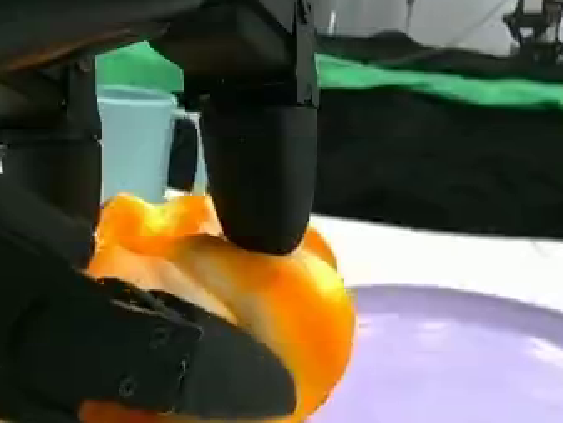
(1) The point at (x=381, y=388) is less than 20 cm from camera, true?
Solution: nope
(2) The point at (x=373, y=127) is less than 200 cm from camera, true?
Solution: yep
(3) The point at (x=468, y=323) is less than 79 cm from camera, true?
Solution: yep
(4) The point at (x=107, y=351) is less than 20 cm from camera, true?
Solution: yep
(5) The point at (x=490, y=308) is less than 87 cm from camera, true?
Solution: yep
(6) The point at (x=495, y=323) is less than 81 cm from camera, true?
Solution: yep
